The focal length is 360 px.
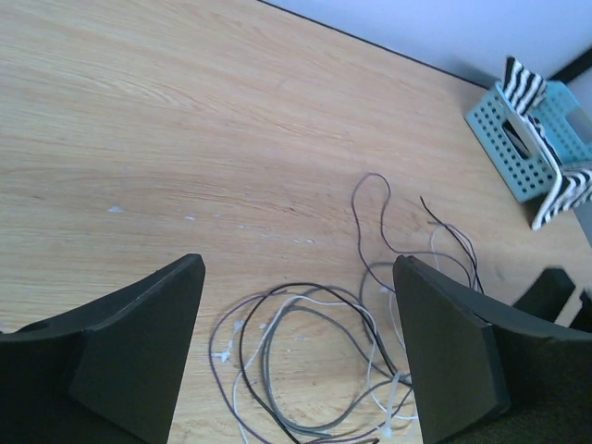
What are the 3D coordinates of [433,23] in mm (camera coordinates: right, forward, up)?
(260, 680, 378)

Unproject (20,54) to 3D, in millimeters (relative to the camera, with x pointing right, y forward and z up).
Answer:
(-267, 347, 163)

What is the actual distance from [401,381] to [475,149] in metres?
0.457

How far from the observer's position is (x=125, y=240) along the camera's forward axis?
0.316m

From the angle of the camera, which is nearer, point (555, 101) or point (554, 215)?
point (554, 215)

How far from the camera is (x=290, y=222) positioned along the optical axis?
40.4 centimetres

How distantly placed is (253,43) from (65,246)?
36.7cm

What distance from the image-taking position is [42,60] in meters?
0.354

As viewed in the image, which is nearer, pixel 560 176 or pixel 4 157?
pixel 4 157

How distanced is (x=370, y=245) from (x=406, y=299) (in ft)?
1.041

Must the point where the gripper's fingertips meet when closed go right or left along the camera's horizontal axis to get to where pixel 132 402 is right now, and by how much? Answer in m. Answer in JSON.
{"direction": "left", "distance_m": 0.033}

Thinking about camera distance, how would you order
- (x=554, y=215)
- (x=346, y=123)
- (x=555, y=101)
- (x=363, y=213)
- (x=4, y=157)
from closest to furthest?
1. (x=4, y=157)
2. (x=363, y=213)
3. (x=346, y=123)
4. (x=554, y=215)
5. (x=555, y=101)

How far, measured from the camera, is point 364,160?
50.4 cm

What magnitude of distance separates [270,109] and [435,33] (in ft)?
1.461

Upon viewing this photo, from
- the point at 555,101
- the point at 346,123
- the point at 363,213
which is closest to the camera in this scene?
the point at 363,213

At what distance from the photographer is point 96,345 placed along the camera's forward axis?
0.235ft

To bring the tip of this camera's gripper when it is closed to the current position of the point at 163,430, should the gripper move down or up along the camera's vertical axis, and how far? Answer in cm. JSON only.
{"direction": "down", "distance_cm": 4.4}

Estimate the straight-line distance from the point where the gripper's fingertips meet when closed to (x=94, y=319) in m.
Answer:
0.080

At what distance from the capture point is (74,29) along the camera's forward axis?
0.386 m

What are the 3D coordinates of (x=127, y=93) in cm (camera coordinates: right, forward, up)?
(-17.9, 38.0, 13.7)

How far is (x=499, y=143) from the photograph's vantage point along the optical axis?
638 mm

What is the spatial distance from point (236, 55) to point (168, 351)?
454mm

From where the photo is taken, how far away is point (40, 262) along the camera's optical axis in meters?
0.281

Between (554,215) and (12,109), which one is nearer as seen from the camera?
(12,109)

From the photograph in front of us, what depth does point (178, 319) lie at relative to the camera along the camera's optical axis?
0.388ft

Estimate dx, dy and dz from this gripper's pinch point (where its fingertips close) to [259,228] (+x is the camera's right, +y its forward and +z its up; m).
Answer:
(-0.032, 0.233, 0.013)

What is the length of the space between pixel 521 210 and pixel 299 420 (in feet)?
1.761
